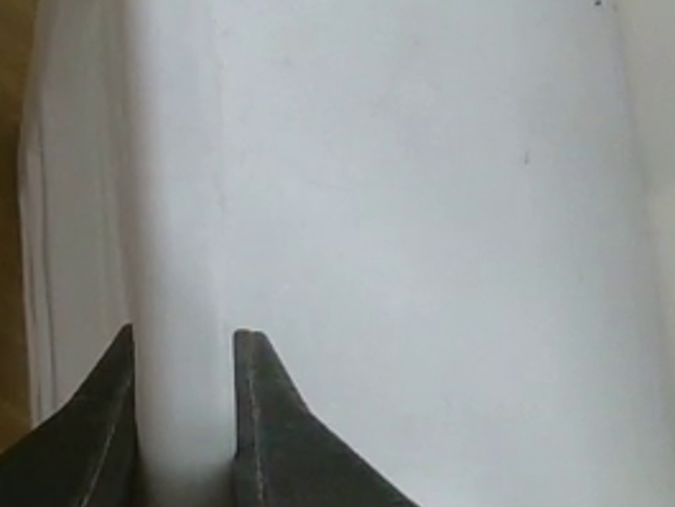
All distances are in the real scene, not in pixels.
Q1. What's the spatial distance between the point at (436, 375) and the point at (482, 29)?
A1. approx 3.1 inches

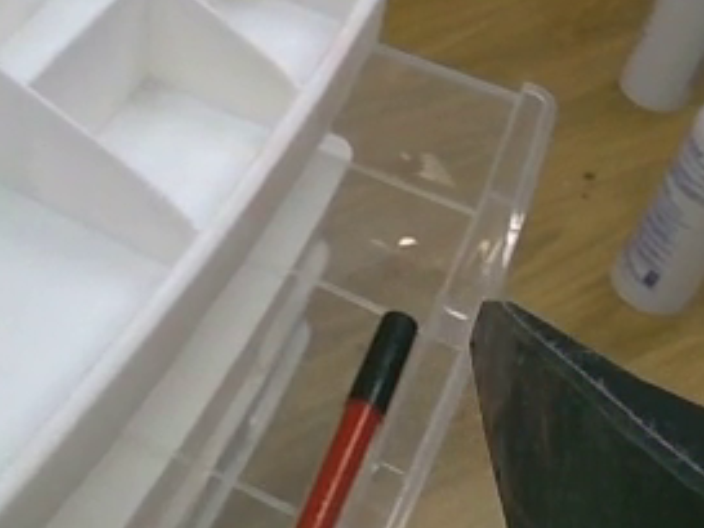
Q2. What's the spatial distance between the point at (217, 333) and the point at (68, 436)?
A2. approx 4.9 inches

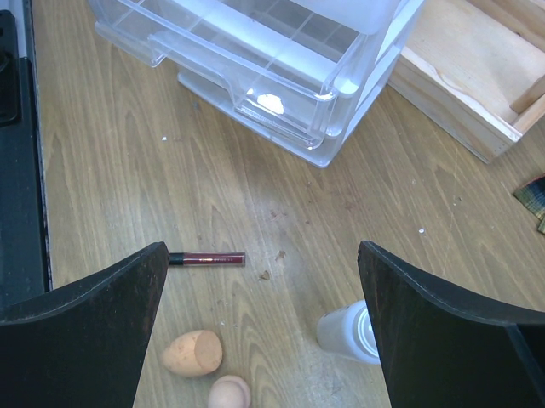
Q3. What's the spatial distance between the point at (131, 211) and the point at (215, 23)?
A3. approx 8.7 inches

